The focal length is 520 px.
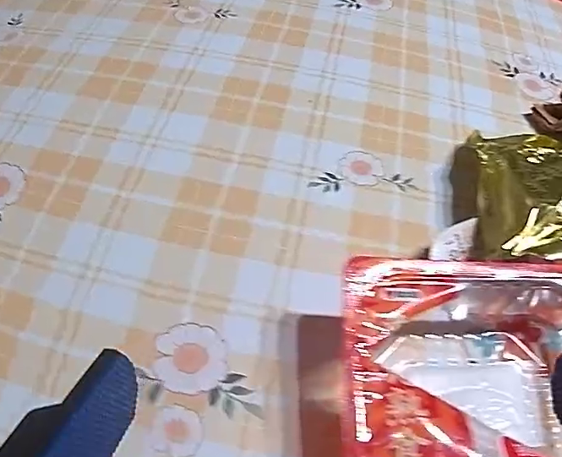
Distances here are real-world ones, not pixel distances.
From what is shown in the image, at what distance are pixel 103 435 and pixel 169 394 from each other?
5.82 inches

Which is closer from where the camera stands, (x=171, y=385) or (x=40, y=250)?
(x=171, y=385)

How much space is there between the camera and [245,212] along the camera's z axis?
30.9cm

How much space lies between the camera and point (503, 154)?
12.00 inches

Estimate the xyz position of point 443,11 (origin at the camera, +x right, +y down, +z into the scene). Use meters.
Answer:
(0.159, -0.219, 0.474)

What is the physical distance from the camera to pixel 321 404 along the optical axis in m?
0.245

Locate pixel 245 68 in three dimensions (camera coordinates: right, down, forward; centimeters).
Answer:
(-2.9, -12.3, 38.7)

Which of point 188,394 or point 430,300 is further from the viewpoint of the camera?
point 188,394

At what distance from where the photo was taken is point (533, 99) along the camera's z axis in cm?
40.4

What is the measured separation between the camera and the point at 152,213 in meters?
0.302

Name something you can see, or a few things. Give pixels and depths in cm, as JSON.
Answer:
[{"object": "gold wrapper", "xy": [549, 202], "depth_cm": 26.2}, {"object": "checked tablecloth", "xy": [76, 109], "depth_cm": 34.7}]

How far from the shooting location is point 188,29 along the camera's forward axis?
414 mm

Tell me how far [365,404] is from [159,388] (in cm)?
10.4

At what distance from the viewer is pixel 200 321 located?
26.5cm

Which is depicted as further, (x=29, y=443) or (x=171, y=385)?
(x=171, y=385)

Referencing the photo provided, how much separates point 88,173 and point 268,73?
157 millimetres

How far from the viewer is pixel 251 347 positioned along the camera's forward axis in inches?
10.20

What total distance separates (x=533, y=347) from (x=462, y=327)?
4.3 centimetres
